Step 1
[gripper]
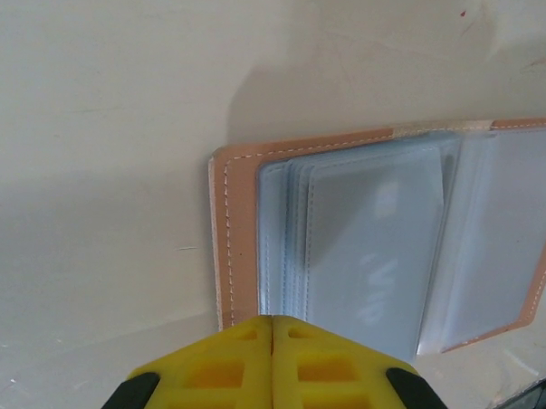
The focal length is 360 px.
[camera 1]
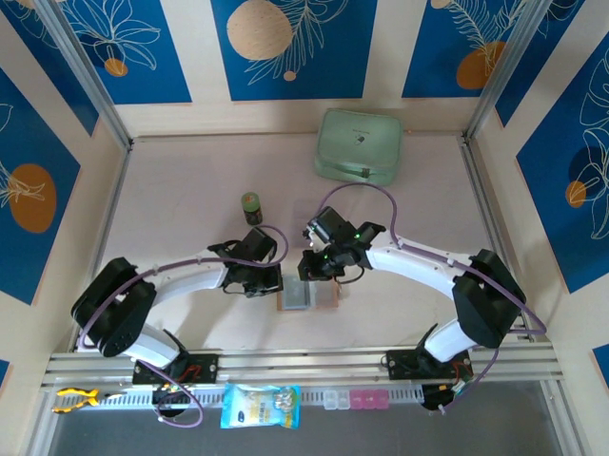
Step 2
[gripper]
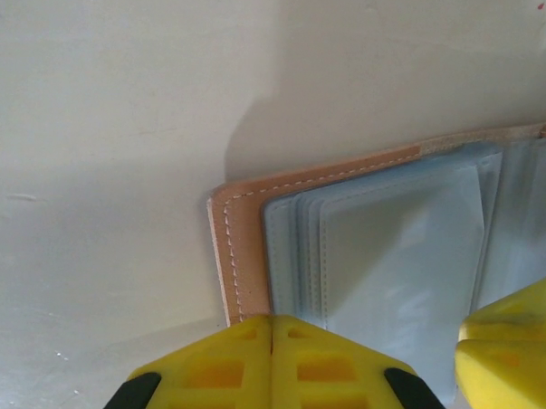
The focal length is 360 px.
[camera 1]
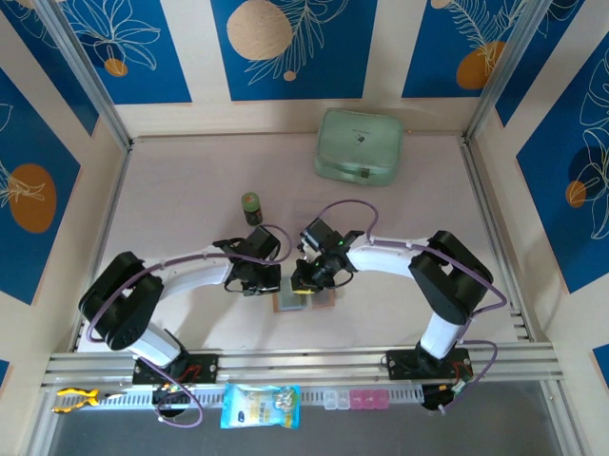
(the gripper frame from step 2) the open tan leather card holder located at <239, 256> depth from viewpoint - 8.9cm.
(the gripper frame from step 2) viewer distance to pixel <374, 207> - 9.8cm.
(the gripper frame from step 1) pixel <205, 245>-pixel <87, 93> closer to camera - Pixel <87, 93>.
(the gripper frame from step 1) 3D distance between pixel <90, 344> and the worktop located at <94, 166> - 4.8cm.
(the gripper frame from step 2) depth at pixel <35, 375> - 8.4cm.
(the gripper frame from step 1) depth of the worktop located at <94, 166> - 7.7cm.
